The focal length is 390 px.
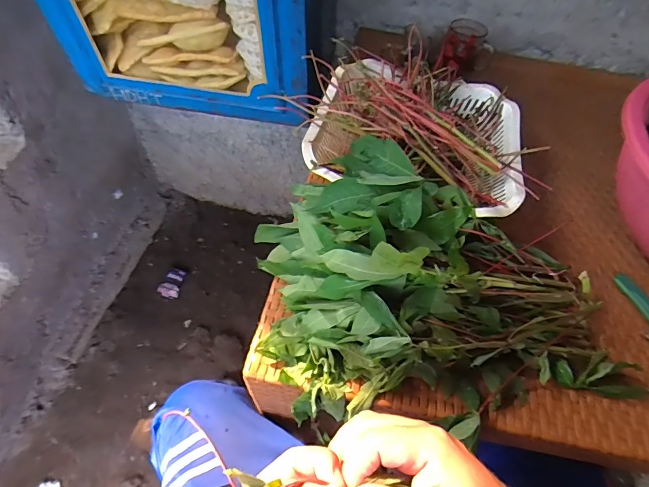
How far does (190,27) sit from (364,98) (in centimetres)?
32.7

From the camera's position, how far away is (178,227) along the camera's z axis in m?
1.388

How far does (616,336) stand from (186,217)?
1.290 metres

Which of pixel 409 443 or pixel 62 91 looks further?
pixel 62 91

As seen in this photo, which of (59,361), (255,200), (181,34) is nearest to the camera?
(181,34)

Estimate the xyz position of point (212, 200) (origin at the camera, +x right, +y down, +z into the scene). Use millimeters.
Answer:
(-402, -154, 1450)

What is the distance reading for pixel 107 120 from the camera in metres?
1.111

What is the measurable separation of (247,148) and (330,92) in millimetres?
695

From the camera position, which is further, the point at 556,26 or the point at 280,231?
the point at 556,26

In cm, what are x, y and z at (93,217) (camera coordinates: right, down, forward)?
(-64.3, -7.2, 113.9)

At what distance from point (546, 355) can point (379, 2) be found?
76.8 centimetres

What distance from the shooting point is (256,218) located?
1453 millimetres

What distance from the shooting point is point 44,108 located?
2.975ft

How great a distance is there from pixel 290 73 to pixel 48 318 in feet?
2.899

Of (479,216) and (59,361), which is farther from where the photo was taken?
(59,361)

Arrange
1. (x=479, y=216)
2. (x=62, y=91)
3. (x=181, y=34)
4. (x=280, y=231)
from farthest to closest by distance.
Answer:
(x=62, y=91)
(x=181, y=34)
(x=280, y=231)
(x=479, y=216)

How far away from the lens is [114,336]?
1.149 meters

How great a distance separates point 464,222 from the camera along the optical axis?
17.23 inches

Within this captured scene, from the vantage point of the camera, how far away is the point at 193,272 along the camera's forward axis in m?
1.283

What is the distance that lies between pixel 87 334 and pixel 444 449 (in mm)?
1135

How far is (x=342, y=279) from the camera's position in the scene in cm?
39.8

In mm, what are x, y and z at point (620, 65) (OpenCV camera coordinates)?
(670, -401, 849)

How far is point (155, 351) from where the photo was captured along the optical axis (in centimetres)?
114.0
